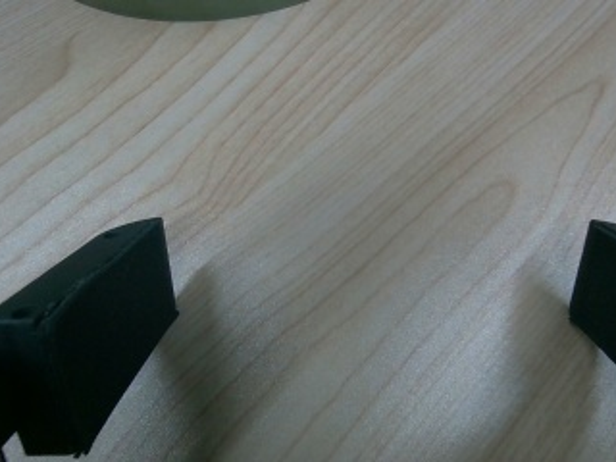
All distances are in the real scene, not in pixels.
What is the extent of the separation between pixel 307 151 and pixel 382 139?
0.021 m

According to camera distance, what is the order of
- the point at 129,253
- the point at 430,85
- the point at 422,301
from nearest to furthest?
the point at 129,253
the point at 422,301
the point at 430,85

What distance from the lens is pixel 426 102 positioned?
0.391 ft

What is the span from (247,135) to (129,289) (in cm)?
5.9

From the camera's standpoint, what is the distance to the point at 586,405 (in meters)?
0.084

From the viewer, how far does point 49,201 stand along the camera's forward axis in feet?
0.371

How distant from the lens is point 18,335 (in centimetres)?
5.6

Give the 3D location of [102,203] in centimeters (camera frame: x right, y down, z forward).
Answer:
(-5.3, -0.7, 11.2)

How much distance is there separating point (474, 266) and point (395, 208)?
2.4cm

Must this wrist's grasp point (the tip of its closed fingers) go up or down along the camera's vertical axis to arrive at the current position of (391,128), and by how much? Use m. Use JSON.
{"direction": "up", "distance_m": 0.036}

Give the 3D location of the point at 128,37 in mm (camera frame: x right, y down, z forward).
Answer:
(-57, -62, 137)

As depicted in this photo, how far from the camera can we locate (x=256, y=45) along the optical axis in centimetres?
13.2

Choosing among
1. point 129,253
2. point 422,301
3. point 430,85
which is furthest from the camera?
point 430,85

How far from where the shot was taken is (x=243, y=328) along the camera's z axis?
0.096 meters

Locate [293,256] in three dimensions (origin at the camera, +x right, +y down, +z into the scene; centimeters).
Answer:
(-0.3, 0.6, 10.2)

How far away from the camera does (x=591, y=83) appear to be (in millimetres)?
119

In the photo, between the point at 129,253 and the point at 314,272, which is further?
the point at 314,272

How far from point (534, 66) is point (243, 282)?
107 millimetres

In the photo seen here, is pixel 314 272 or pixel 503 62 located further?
pixel 503 62

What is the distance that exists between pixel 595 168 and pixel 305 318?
0.286ft

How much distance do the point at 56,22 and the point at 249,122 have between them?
7.9cm

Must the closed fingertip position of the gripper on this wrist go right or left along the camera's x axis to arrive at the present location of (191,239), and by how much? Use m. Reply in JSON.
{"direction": "left", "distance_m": 0.046}

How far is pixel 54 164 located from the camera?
0.386 feet

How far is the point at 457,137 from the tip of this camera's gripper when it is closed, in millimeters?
41

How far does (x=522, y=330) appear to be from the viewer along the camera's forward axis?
0.091 meters

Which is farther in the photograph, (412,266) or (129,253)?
(412,266)

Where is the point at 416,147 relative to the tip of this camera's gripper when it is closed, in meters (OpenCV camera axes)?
(0.012, -0.030, 0.000)
